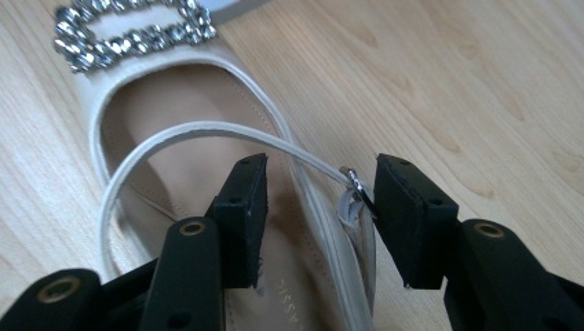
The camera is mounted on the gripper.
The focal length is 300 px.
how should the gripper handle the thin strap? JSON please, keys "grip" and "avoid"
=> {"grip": "pinch lightly and move slowly", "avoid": "yanking or sharply bending the strap, or scraping the metal buckle"}
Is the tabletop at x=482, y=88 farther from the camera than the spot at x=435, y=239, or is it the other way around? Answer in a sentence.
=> The tabletop at x=482, y=88 sits farther back.
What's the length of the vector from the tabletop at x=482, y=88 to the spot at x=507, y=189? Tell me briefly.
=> Approximately 6.8 centimetres.
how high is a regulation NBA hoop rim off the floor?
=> 10 feet (about 3.05 m)
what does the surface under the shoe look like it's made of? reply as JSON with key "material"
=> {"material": "light wood or wood-look laminate"}
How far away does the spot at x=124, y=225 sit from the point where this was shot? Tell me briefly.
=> Somewhere near 12.1 centimetres.
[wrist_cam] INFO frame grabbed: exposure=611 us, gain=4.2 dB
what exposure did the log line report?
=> The log line reports an exposure of 611 us.
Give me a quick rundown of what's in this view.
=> A pale open shoe with a thin strap and a sparkly ornament on the front rests on a light wood-grain surface. Black gripper fingers reach in from the bottom, with the strap's small metal buckle near the right-hand one. Part of a pale grey object shows at the top edge.
